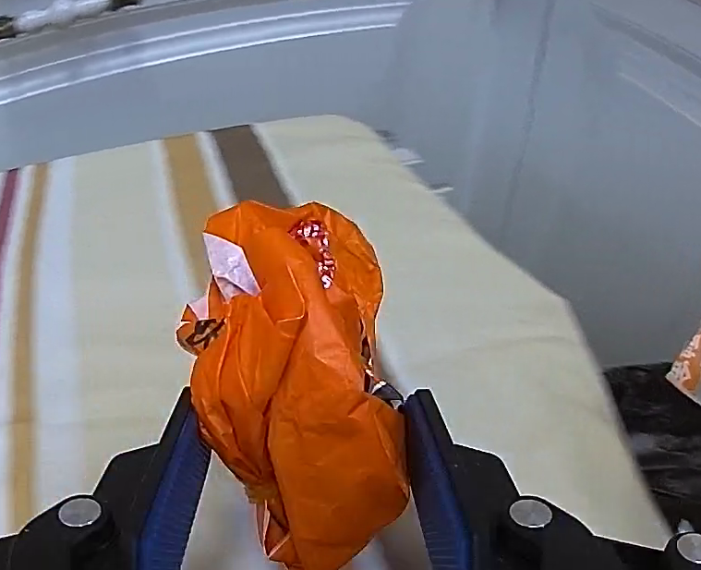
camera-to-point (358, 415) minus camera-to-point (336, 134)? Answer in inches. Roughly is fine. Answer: -10 inches
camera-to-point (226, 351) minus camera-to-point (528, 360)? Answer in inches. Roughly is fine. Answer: -5 inches
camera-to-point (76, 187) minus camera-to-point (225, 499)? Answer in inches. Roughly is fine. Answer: 5 inches
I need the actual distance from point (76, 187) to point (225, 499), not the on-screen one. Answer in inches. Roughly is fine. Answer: 9 inches
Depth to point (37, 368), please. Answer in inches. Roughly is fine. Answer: 8 inches
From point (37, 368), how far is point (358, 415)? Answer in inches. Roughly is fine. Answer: 7 inches
